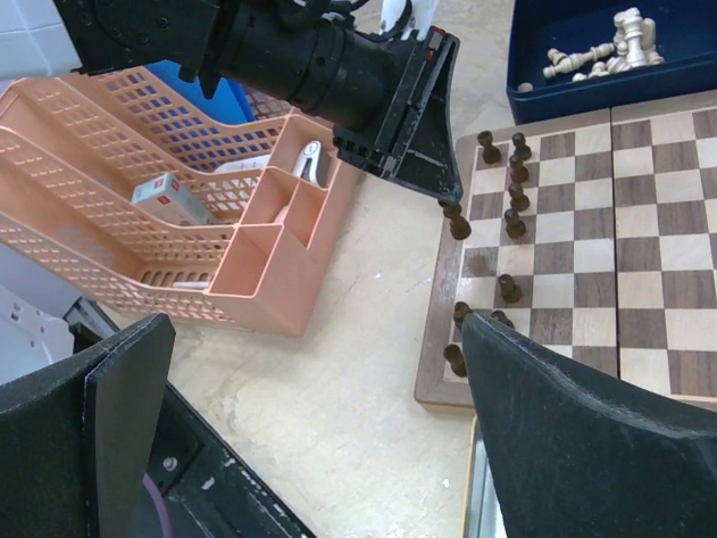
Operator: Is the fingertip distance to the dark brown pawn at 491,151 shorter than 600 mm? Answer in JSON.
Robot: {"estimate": true}
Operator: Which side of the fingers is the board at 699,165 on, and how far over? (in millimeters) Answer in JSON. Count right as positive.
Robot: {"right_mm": 296}
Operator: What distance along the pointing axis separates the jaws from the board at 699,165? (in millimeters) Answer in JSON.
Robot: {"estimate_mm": 221}
